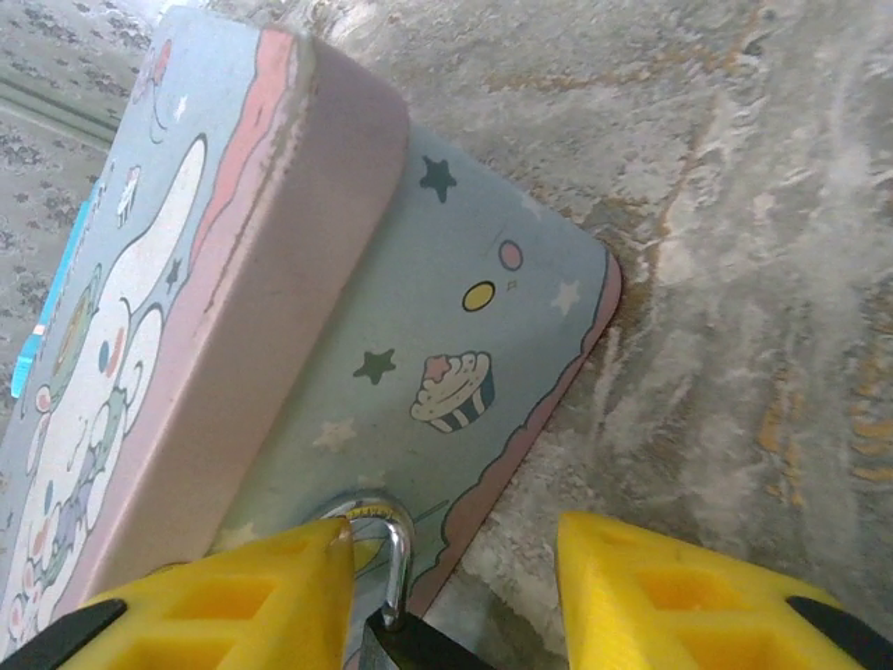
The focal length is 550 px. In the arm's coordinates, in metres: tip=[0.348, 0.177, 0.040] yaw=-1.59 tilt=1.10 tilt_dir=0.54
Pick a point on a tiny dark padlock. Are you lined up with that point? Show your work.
Tiny dark padlock: pixel (420, 649)
Spot straight below the gripper: (544, 545)
Gap right in the image ≈ -0.012 m
Gap up in the image ≈ -0.017 m
Image right, in the arm's axes = (cos(yaw), sin(yaw)) = (cos(-1.59), sin(-1.59)) = (-0.019, -1.000)
Image up, in the arm's axes = (-sin(yaw), cos(yaw)) = (1.000, -0.019)
Move = gap right * image right + gap up * image up = -0.012 * (-0.019, -1.000) + (-0.017) * (1.000, -0.019) = (-0.017, 0.012) m
Target = tip + move = (0.348, 0.177) + (-0.017, 0.012) = (0.331, 0.189) m
Length of the move = sqrt((-0.017)^2 + 0.012^2) = 0.021 m
Lined up (within 0.02 m)? 0.021 >= 0.02, so no
